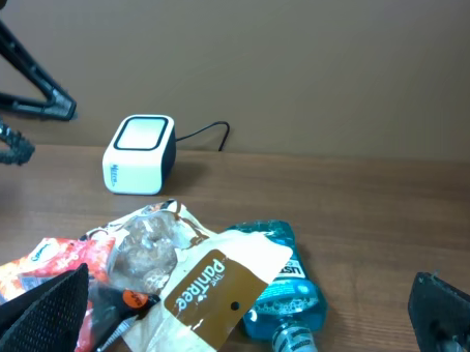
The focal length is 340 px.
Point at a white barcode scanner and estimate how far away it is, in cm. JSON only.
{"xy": [140, 154], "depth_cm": 48.4}
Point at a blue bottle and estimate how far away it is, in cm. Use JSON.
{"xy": [283, 319], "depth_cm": 26.8}
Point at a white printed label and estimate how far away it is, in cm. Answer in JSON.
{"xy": [291, 272], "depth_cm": 30.3}
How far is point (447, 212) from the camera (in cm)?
45.4
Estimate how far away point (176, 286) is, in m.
0.292
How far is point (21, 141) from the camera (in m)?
0.271
